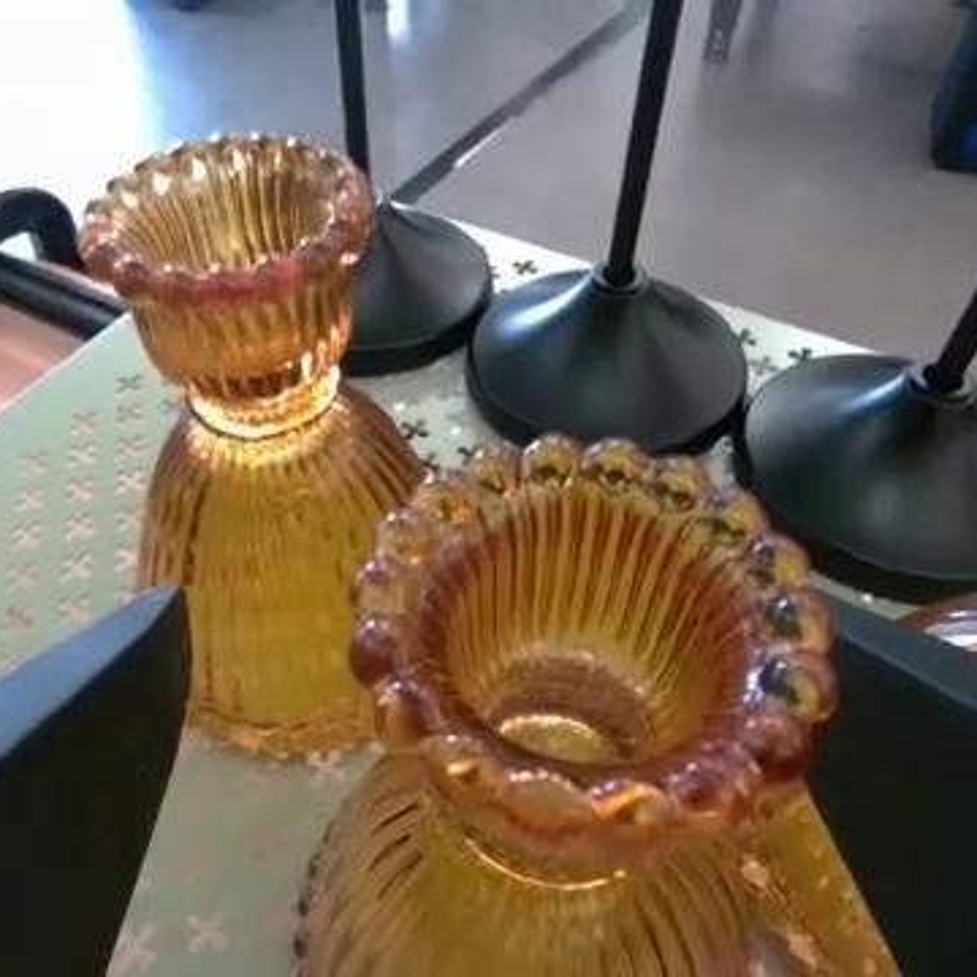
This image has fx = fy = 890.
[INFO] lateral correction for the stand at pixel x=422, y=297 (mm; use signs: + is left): 7
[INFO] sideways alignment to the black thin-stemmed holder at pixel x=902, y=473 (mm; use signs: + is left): -89
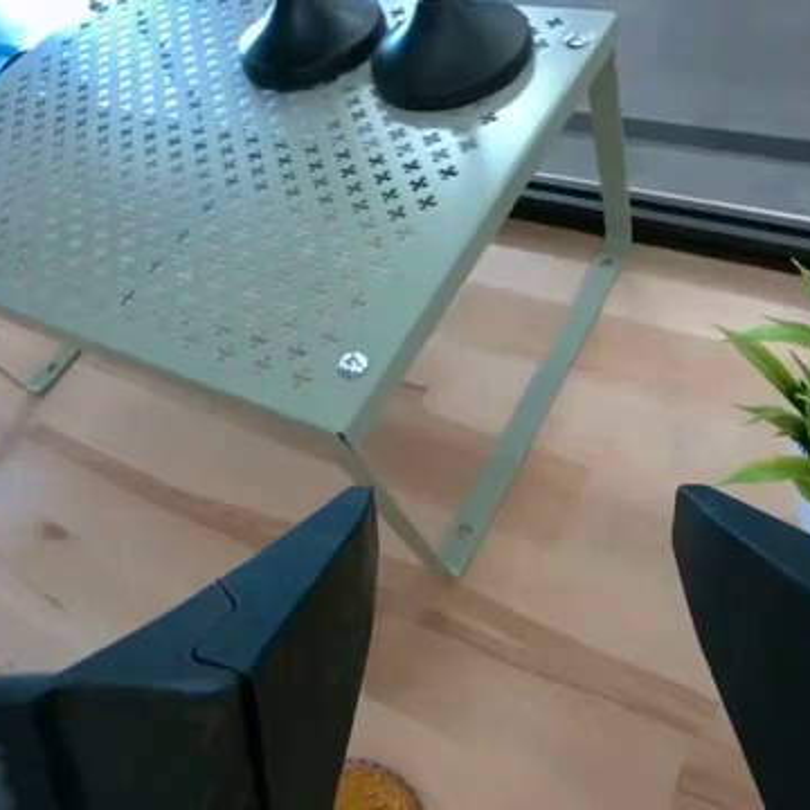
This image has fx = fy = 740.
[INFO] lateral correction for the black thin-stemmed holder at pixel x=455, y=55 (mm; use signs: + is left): 15
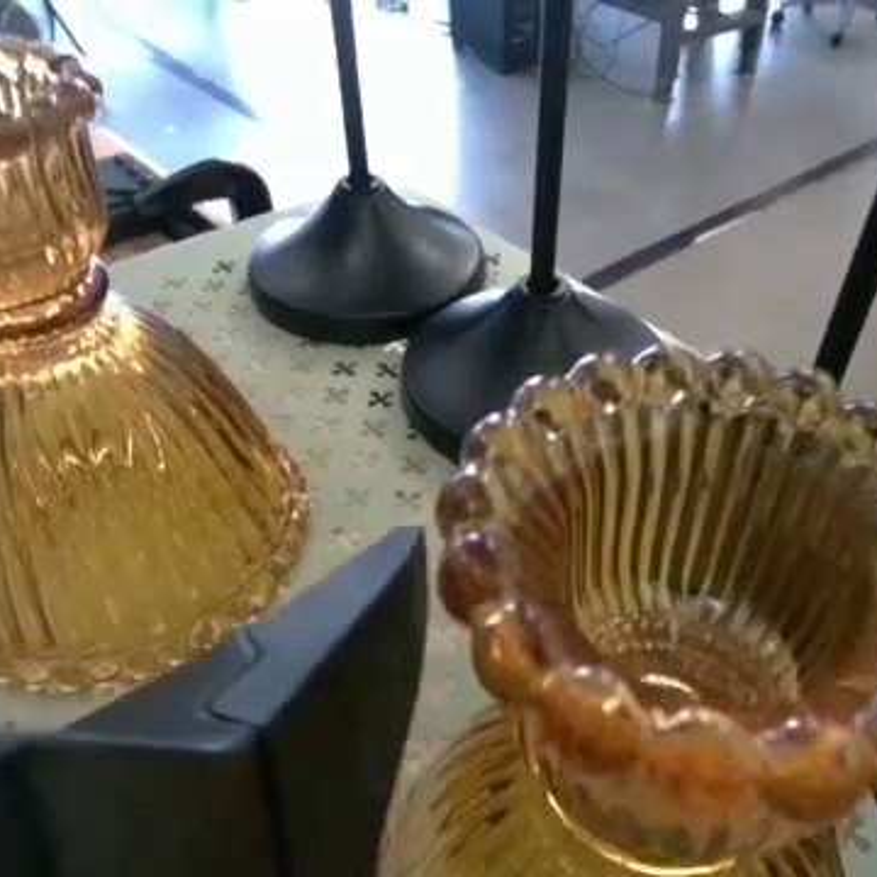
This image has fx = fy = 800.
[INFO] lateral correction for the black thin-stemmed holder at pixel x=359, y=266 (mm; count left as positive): 63
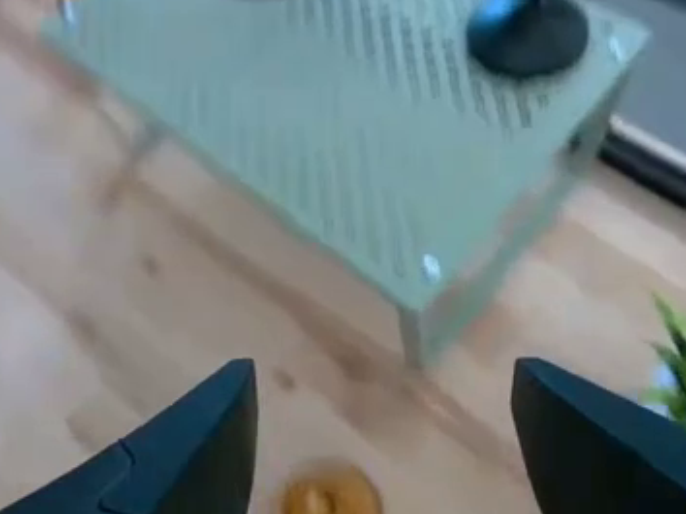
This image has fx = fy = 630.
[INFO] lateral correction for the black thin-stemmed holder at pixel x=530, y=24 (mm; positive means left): -94
